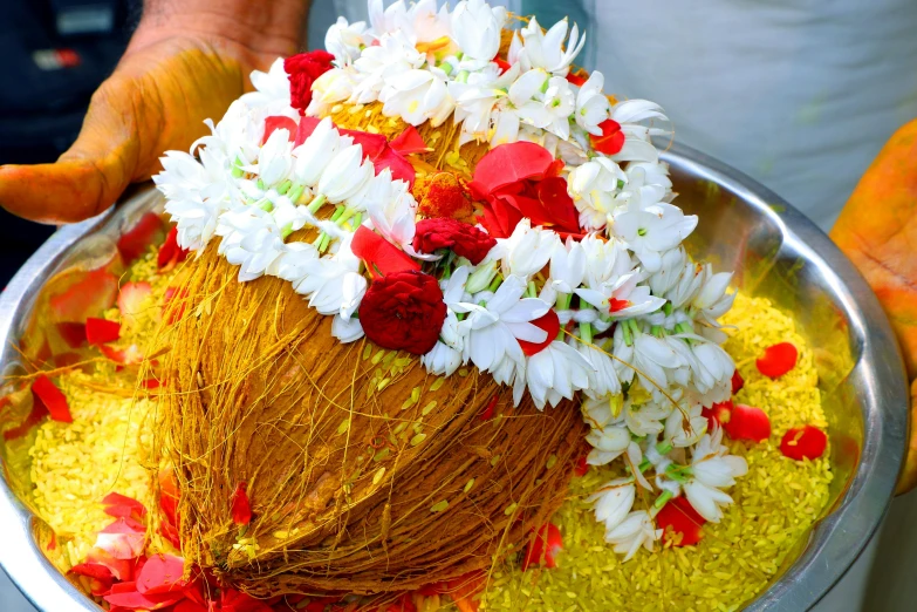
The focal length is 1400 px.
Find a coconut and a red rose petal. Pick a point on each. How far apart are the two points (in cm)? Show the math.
Coconut: at (340, 449), depth ≈ 43.3 cm
Red rose petal: at (510, 167), depth ≈ 44.6 cm
Difference across the image ≈ 10.3 cm
Depth difference = 44.6 - 43.3 = 1.3 cm
Total distance = sqrt(difference across the image^2 + depth difference^2) = sqrt(10.3^2 + 1.3^2) = 10.4 cm
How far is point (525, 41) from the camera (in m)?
0.469
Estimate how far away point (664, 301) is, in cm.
44.6
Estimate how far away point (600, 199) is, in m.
0.450
